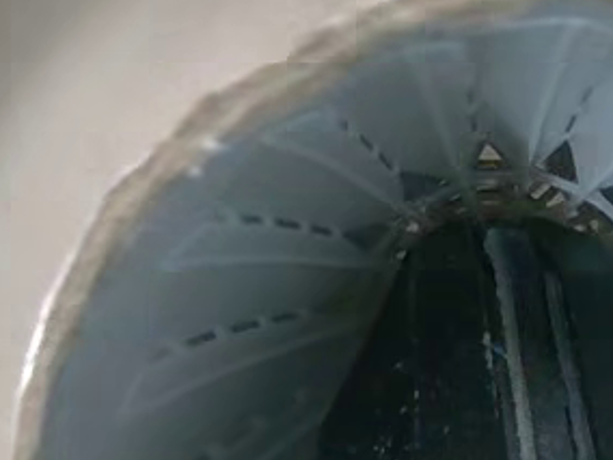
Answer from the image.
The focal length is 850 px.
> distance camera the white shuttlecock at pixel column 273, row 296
7.5 centimetres
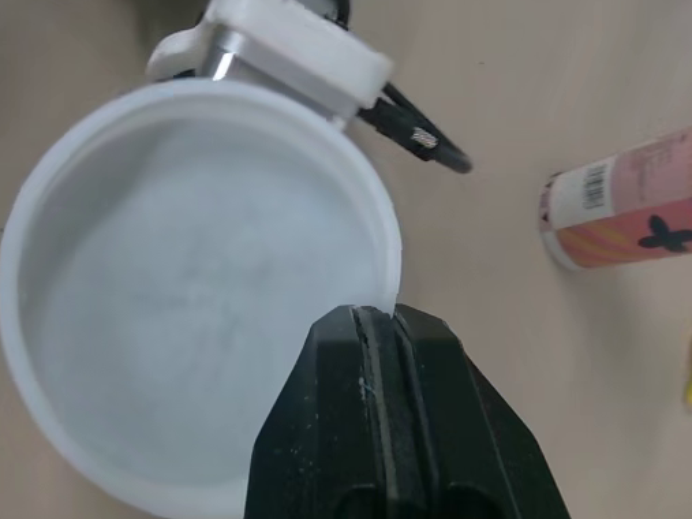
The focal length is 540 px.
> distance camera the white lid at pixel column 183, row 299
10.7 centimetres
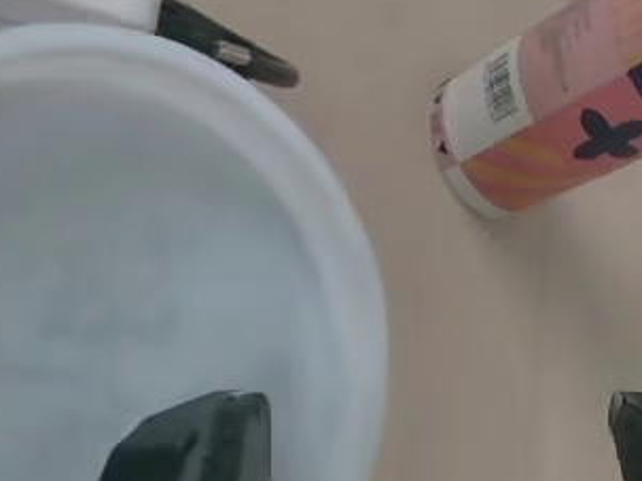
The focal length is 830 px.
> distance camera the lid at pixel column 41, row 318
10.7 centimetres
